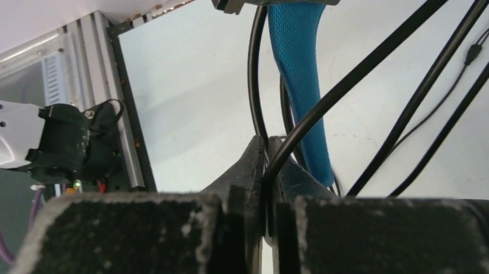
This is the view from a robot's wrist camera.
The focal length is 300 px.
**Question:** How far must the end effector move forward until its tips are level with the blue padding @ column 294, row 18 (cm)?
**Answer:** 5.7 centimeters

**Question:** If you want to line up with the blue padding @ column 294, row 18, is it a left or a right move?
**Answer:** right

